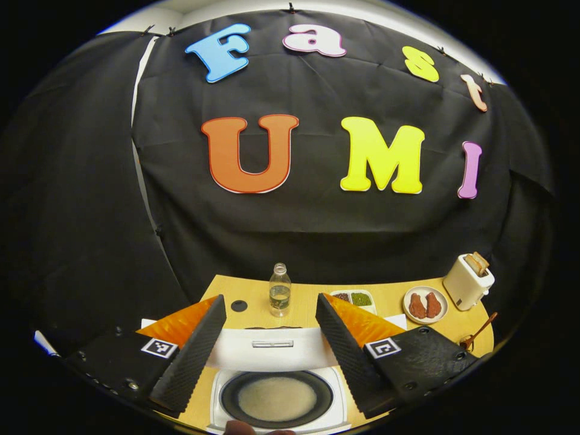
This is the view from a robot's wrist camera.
| lens-to-bottle at pixel (279, 290) distance (m) | 0.45 |
| depth at point (241, 135) (m) | 0.56 |
| camera range to point (170, 269) (m) | 0.71 |
| viewer distance to point (292, 96) (m) | 0.51 |
| closest to lens, point (272, 96) or point (347, 306) | point (347, 306) |
